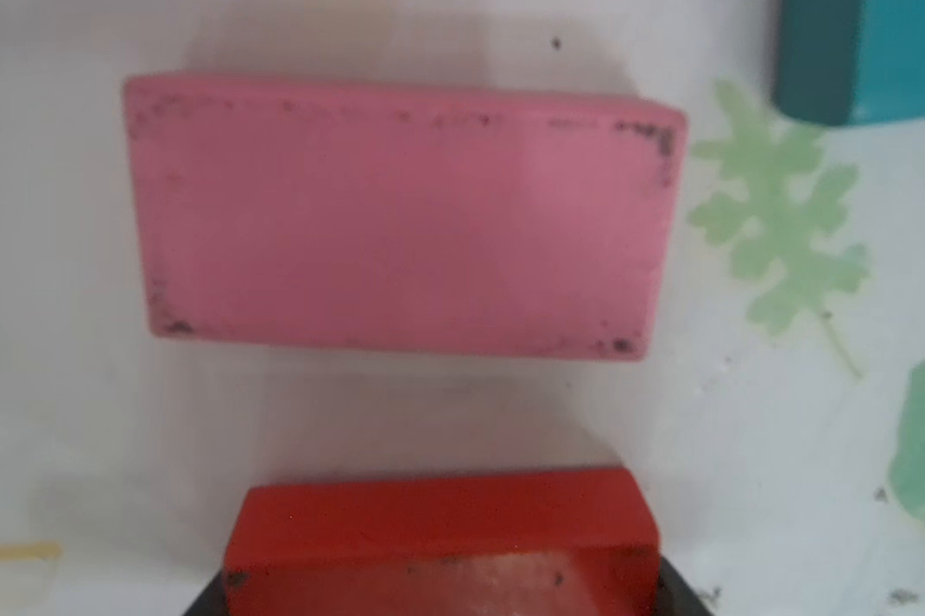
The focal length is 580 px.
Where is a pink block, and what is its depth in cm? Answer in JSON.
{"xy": [351, 215], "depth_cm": 6.6}
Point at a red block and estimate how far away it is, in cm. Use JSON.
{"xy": [444, 589], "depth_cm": 8.0}
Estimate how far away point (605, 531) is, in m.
0.081
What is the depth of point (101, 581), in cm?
10.2
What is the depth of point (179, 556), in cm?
10.0
